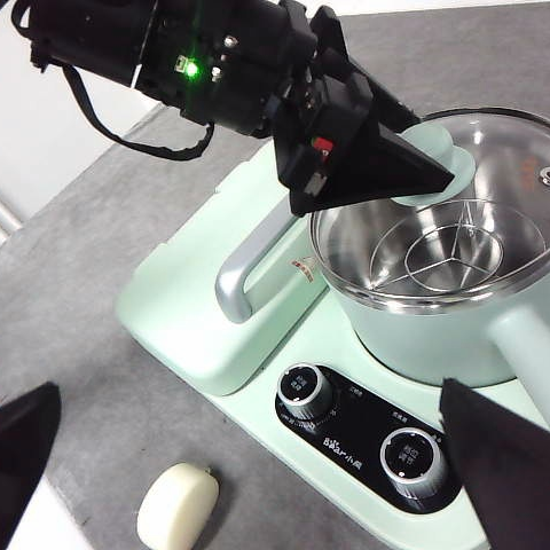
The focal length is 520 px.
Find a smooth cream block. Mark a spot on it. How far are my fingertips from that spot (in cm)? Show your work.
Where the fingertips would meet: pixel (253, 397), depth ≈ 12.3 cm
Smooth cream block: pixel (178, 504), depth ≈ 36.7 cm
Forward = object depth − fingertip depth = 36.7 − 12.3 = 24.4 cm
Right of the fingertips ≈ -5.2 cm
Down from the fingertips ≈ 13.4 cm
Total distance = √(forward² + right² + down²) = √(24.4² + (-5.2)² + 13.4²) = 28.3 cm
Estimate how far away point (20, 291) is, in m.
0.73
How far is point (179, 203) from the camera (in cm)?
70.5
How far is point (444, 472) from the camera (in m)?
0.28
